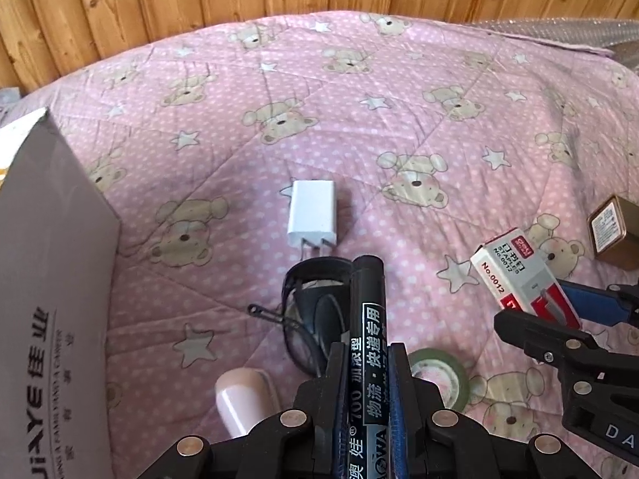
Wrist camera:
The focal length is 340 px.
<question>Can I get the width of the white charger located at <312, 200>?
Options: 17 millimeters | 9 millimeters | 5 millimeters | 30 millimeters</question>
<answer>30 millimeters</answer>
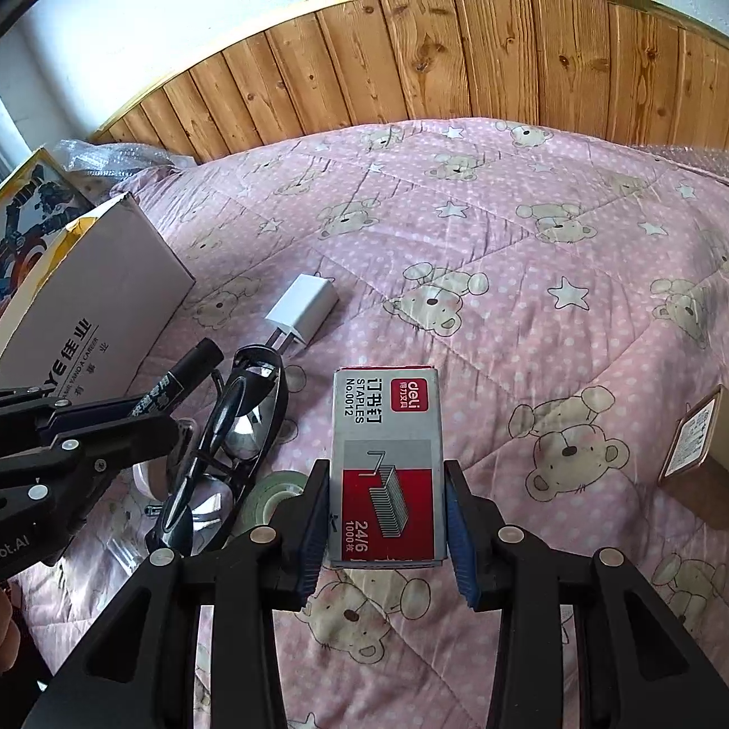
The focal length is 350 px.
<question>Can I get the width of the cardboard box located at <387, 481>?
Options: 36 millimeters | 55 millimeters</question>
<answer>36 millimeters</answer>
